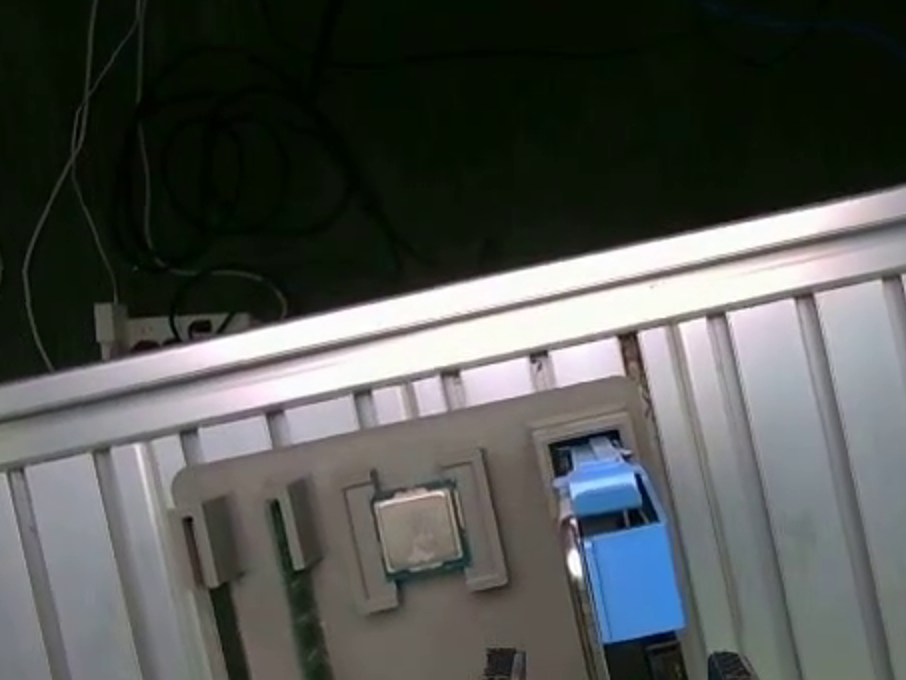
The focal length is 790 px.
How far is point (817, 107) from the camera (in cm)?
118.5
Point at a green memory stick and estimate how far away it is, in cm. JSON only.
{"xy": [303, 637], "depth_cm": 32.1}
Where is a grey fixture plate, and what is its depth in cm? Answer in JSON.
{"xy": [523, 425], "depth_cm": 34.2}
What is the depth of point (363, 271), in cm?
118.2
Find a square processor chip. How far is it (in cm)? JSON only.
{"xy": [417, 531], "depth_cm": 32.9}
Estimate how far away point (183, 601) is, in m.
0.349
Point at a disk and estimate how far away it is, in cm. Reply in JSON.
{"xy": [625, 575], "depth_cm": 19.0}
